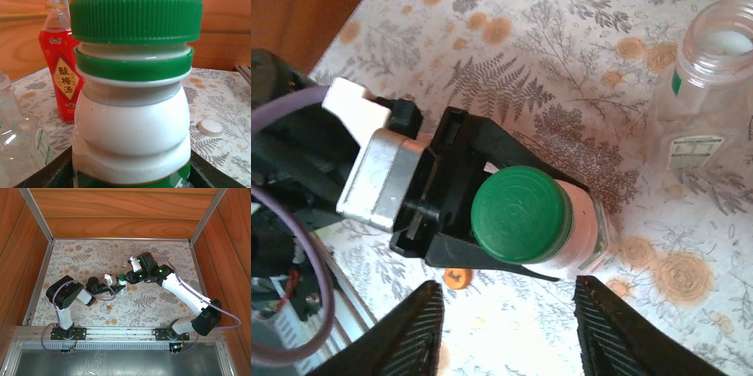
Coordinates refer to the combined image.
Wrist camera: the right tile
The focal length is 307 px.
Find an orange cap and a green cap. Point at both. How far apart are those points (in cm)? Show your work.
Orange cap: pixel (457, 277), depth ≈ 33.7 cm
Green cap: pixel (521, 213), depth ≈ 11.9 cm
Gap across the image ≈ 10.4 cm
Depth gap = 33.7 - 11.9 = 21.8 cm
Straight-line distance = √(gap across the image² + depth gap²) = √(10.4² + 21.8²) = 24.2 cm
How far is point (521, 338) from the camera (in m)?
0.306
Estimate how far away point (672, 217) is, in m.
0.281
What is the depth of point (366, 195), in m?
0.125
